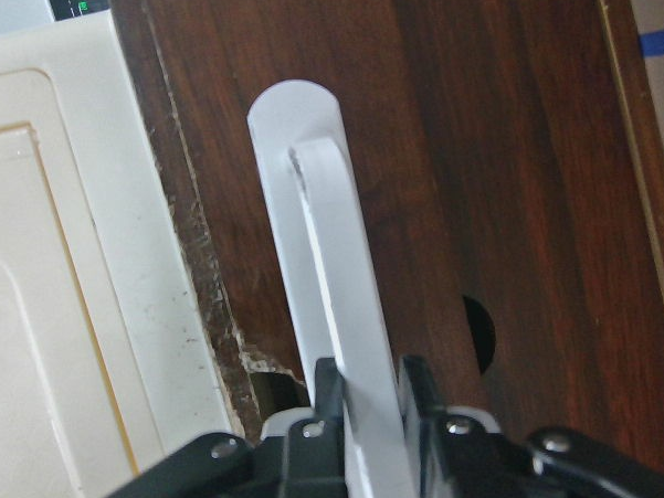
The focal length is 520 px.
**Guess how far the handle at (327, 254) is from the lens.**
13.8 centimetres

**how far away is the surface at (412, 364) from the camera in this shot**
14.4 centimetres

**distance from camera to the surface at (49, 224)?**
19.2 centimetres

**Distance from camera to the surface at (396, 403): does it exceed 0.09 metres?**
yes

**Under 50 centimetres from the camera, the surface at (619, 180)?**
yes

